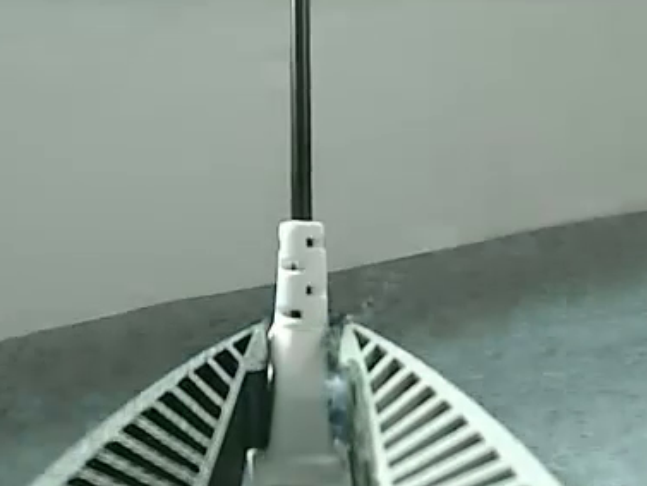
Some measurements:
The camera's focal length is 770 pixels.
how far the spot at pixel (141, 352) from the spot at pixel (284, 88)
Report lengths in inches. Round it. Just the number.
7

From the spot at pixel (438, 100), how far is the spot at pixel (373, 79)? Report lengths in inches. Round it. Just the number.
2

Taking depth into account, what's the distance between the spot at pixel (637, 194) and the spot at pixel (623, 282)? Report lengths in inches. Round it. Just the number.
6

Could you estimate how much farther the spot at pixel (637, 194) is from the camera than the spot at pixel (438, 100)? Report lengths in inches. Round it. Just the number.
6

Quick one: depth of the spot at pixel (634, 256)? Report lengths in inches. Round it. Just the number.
24

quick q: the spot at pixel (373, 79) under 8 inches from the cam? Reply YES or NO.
NO

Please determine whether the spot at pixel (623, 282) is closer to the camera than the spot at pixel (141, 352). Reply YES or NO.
NO

